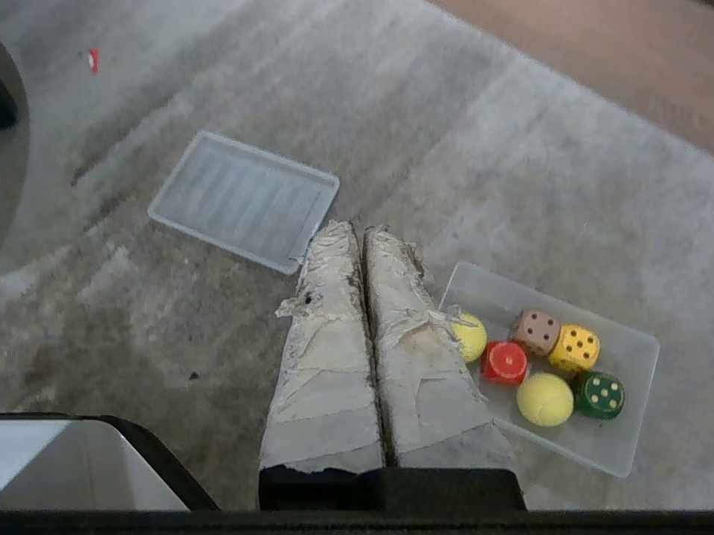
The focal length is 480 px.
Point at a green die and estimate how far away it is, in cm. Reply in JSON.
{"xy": [599, 396], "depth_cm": 58.9}
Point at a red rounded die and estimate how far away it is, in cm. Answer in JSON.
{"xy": [506, 359], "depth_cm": 61.4}
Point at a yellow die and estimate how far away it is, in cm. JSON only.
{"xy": [575, 351], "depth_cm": 61.1}
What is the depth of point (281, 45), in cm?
91.4
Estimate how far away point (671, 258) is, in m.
0.703
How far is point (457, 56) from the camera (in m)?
0.875
